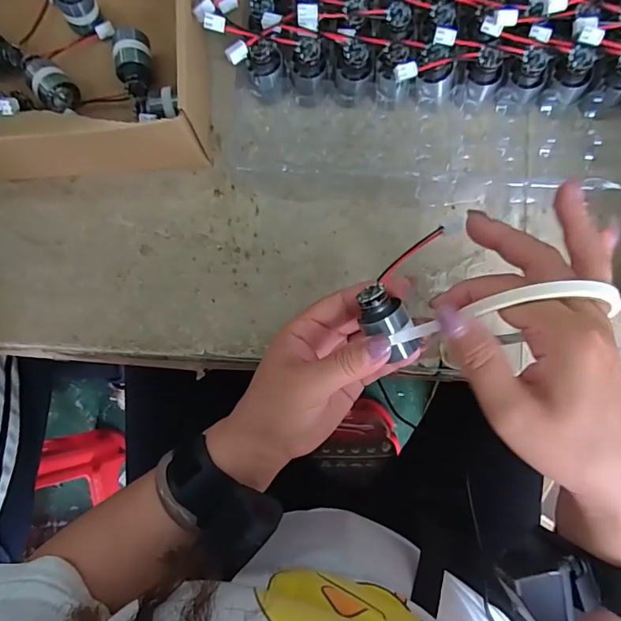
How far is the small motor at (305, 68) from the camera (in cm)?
34.7
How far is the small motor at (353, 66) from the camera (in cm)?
34.6
